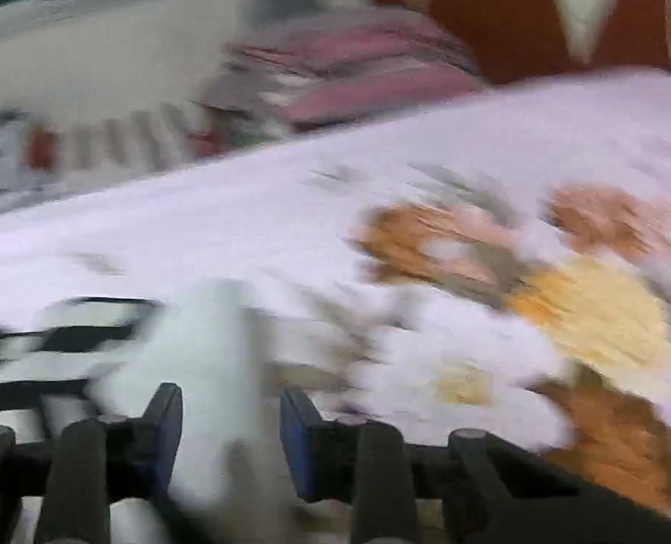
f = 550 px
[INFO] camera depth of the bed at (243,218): 18.5 in
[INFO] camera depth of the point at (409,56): 42.5 in
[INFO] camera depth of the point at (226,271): 16.0 in
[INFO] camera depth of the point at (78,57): 63.3 in
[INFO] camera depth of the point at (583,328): 12.9 in
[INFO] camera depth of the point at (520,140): 21.8 in
